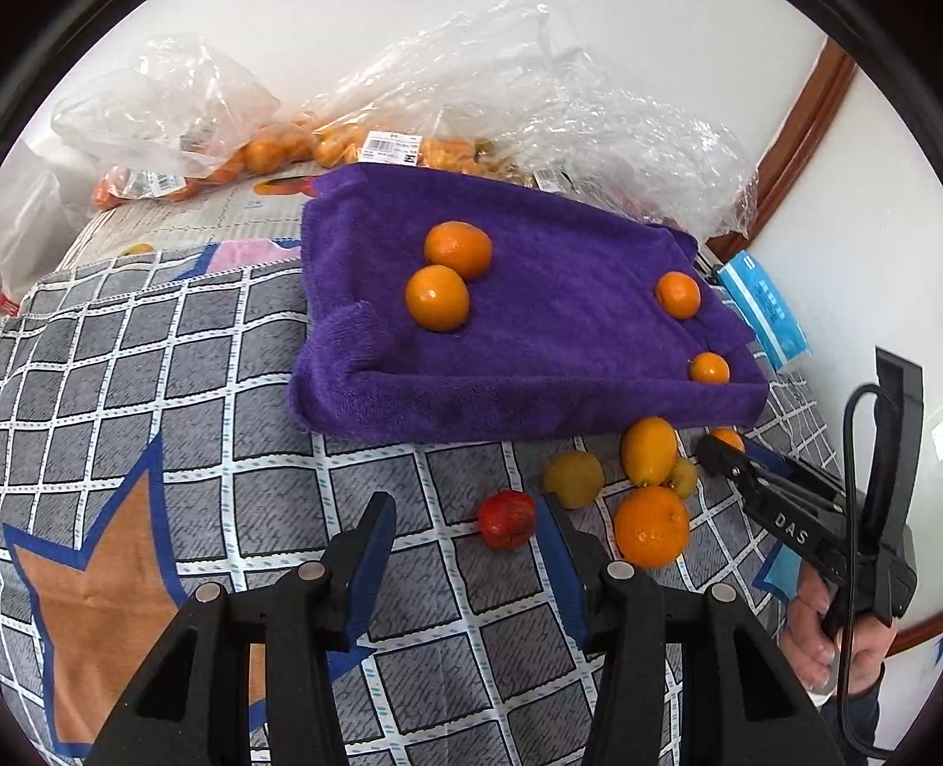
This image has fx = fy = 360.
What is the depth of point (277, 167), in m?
0.249
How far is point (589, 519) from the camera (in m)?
0.160
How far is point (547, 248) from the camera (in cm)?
27.3
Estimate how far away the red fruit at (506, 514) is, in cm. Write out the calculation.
Real span ≈ 2.4 cm
Edge pixels: (506, 489), (506, 549)
Span in the image = 549 − 489 = 60 px
Distance = focal length × real span / span in the image = 360 × 2.4 / 60 = 14.4 cm
